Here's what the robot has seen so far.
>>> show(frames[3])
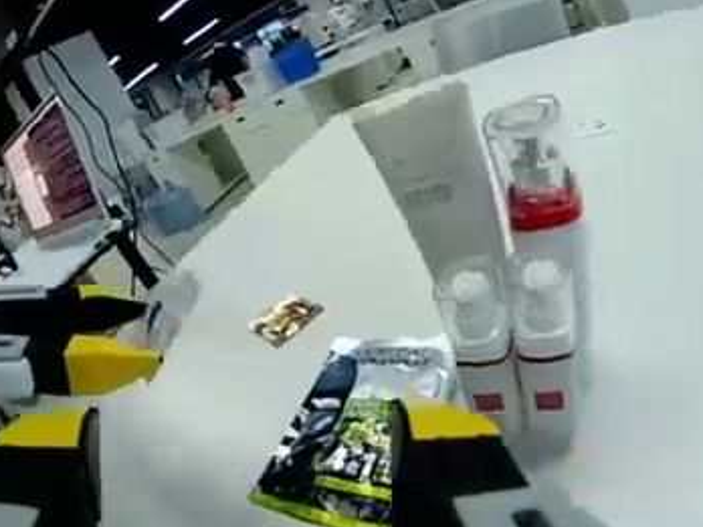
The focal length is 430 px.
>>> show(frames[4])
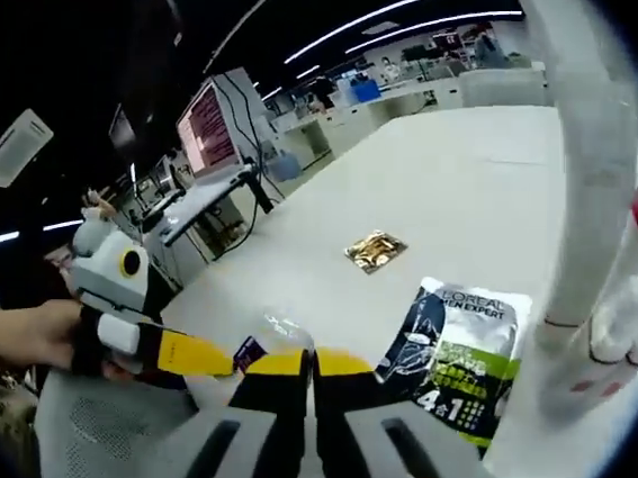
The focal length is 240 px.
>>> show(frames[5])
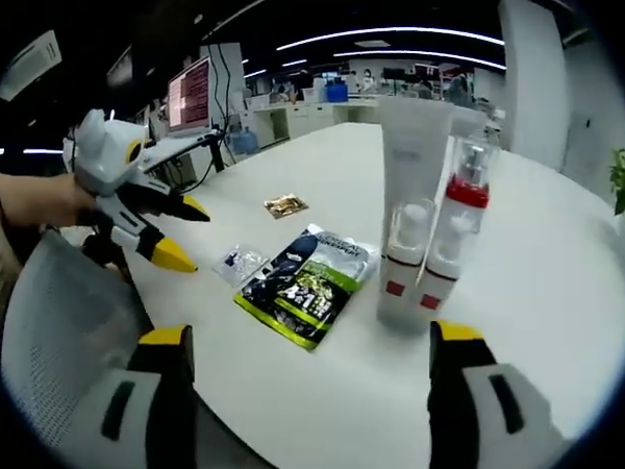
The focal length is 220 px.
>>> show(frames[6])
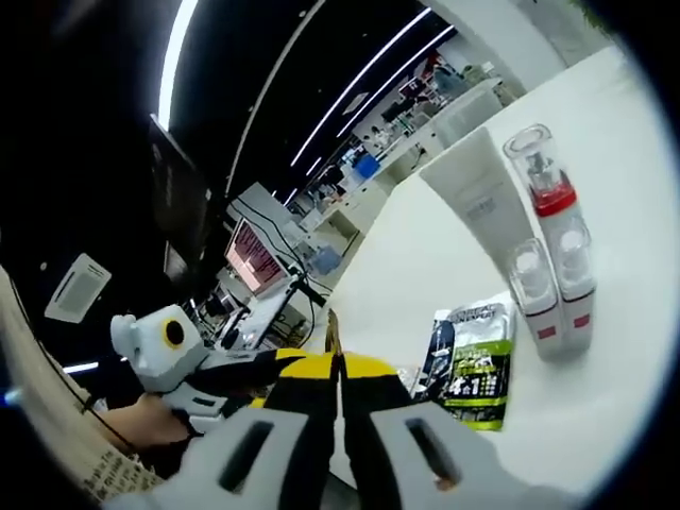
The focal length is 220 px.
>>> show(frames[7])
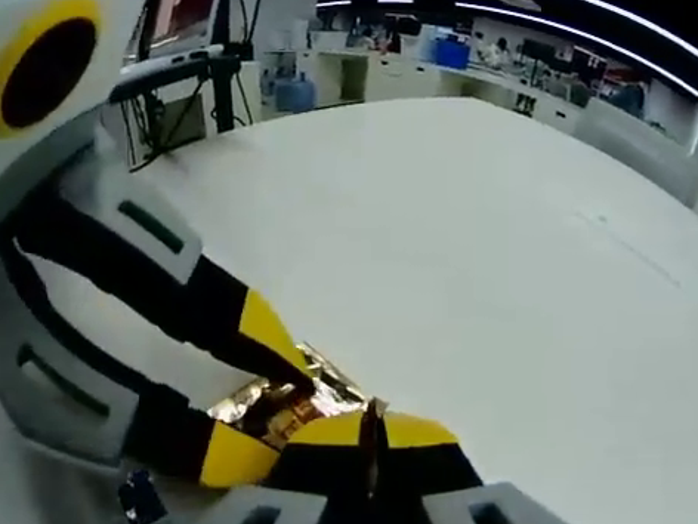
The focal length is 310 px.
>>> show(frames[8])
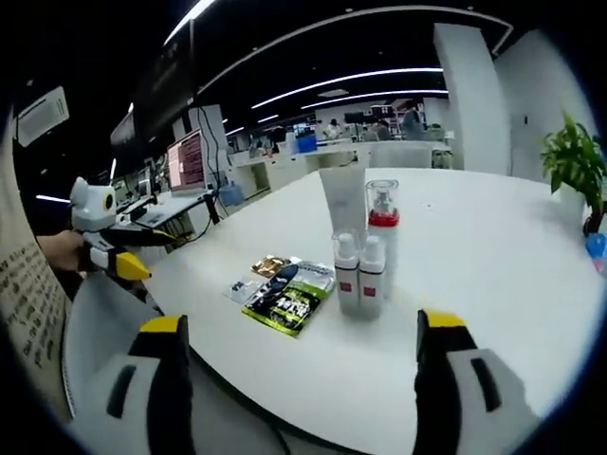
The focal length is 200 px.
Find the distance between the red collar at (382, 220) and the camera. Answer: 0.219 m
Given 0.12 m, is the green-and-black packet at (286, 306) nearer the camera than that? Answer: no
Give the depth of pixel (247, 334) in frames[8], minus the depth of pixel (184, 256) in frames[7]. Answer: 0.157 m
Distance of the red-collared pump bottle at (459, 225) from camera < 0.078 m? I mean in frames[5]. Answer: no
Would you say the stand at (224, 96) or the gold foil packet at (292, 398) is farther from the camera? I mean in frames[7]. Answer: the stand
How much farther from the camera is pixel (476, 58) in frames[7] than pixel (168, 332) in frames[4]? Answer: 3.829 m
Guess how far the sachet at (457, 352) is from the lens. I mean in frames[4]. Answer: 0.147 m
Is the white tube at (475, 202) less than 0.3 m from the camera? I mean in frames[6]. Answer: yes
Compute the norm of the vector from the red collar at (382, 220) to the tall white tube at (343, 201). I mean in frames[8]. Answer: 0.056 m
